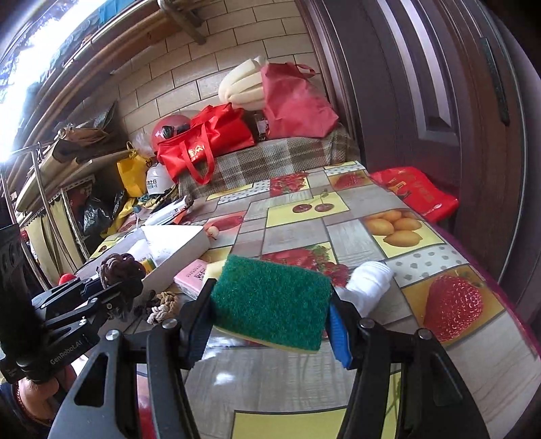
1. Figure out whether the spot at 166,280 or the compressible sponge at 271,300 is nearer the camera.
compressible sponge at 271,300
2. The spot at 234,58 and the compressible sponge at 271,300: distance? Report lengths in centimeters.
121.5
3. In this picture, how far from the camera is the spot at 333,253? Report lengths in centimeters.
26.4
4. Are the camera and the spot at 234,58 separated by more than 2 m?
No
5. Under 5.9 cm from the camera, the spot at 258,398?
No
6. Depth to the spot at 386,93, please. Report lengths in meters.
0.565
